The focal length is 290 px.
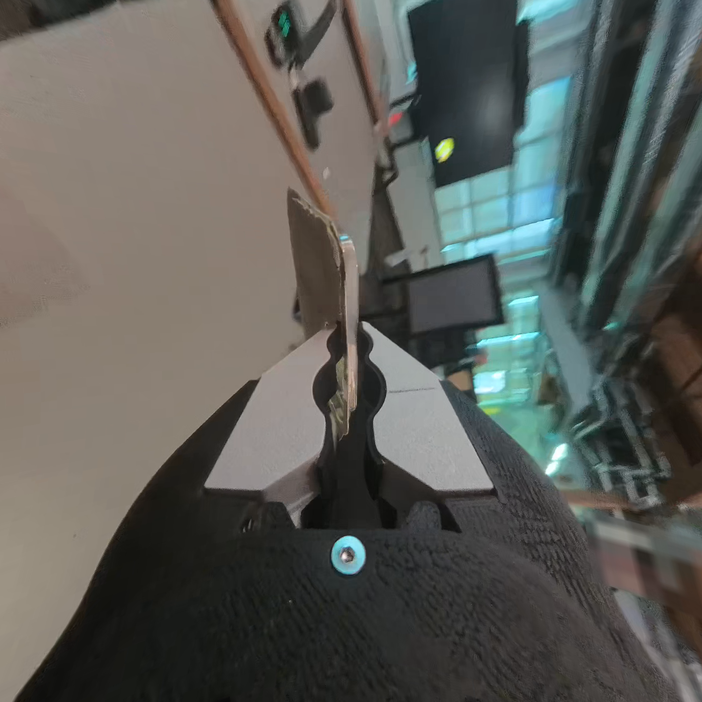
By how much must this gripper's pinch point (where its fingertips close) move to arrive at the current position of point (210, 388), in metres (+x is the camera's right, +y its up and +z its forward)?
(-0.204, -0.068, 0.276)

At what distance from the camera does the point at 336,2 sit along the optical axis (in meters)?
1.327

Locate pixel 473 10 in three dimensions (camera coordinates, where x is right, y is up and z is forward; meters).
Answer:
(1.095, 3.053, 2.637)

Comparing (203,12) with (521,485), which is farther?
(203,12)

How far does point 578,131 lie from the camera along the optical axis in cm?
387.5

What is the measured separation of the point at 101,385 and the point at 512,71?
4.253 metres

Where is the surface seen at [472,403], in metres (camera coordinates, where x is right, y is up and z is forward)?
(0.036, -0.016, 0.087)

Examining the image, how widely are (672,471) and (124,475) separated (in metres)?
5.789

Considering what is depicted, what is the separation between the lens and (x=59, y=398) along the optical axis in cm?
27.1

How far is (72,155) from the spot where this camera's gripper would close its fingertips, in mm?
382

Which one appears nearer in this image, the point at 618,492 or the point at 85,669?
the point at 85,669

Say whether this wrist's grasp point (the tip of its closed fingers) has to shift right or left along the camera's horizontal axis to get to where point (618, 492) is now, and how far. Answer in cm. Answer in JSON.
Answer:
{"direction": "right", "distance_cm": 360.7}

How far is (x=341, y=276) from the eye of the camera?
12.6 centimetres

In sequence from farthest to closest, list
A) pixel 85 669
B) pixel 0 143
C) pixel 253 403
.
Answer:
1. pixel 0 143
2. pixel 253 403
3. pixel 85 669

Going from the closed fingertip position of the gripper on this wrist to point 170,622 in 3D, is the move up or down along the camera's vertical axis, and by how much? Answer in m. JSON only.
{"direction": "down", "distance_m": 0.053}

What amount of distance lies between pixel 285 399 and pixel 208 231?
1.567 ft

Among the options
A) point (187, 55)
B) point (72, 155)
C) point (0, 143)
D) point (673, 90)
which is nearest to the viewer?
point (0, 143)

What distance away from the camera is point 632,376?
409.7 centimetres

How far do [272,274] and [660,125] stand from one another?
3941mm

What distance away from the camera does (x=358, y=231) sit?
3.735 feet

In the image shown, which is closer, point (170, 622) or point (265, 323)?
point (170, 622)

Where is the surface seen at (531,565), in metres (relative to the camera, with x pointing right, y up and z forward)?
(0.031, -0.037, 0.051)

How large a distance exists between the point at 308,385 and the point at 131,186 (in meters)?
0.430

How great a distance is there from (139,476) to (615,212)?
469.4cm

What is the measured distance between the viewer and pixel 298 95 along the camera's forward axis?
765 millimetres

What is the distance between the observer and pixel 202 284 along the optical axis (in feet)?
1.449

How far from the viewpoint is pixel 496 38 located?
2.752 meters
